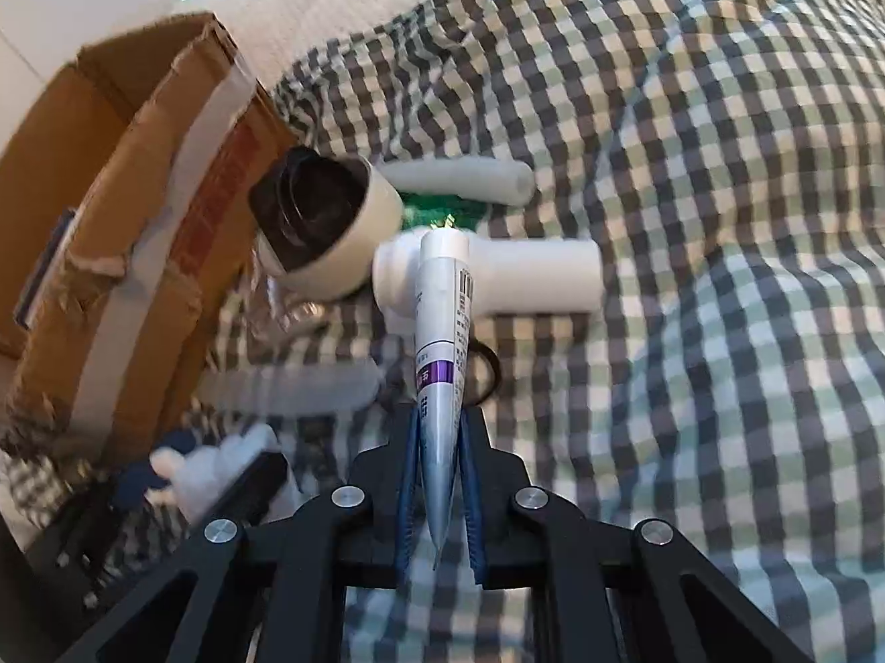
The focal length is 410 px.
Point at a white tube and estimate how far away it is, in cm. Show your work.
Pixel: (446, 374)
Opposite edges: (417, 395), (462, 398)
Size in the image = sqrt((462 - 417)^2 + (398 - 395)^2) = 45 px
True size: about 1.3 cm
Depth = focal length * true size / size in the image = 410 * 1.3 / 45 = 11.8 cm
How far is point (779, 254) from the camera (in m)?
0.134
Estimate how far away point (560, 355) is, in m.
0.182
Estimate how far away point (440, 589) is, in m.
0.137
